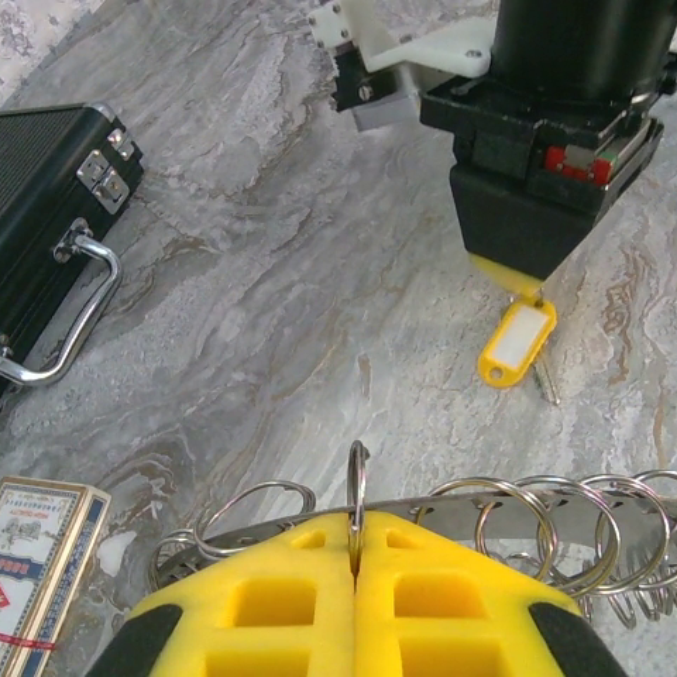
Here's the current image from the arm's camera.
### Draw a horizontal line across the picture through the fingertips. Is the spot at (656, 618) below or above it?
below

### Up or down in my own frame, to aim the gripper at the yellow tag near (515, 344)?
down

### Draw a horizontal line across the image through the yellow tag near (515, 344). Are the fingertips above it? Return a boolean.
false

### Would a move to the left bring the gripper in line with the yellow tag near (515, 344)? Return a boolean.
false

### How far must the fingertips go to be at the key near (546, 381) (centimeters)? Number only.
17.8

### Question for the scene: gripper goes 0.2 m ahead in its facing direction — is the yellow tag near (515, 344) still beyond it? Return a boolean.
false

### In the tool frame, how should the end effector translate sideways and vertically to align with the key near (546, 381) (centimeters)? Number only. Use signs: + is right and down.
[8.7, 5.2]

